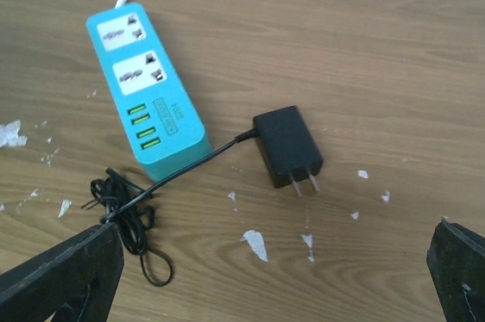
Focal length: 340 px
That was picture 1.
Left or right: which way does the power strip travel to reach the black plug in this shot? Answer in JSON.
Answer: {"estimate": "right"}
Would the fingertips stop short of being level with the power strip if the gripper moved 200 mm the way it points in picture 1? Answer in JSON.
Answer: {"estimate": false}
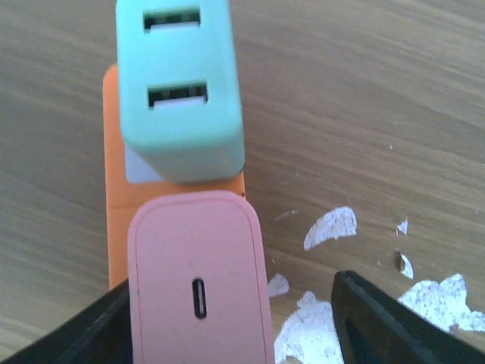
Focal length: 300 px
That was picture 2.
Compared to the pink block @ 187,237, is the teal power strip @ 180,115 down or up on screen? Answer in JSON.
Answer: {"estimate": "up"}
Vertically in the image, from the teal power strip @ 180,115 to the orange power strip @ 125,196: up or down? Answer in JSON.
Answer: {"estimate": "down"}
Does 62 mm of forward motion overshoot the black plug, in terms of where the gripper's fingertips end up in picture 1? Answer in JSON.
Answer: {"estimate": false}
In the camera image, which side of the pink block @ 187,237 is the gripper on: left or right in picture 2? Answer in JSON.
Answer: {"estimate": "right"}
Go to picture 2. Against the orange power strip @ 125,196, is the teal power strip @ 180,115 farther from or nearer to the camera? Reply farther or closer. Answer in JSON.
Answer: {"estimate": "closer"}
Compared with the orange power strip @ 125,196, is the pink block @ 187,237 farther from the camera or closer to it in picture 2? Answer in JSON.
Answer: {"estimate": "closer"}
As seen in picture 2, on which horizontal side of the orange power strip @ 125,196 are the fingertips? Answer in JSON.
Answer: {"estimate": "right"}
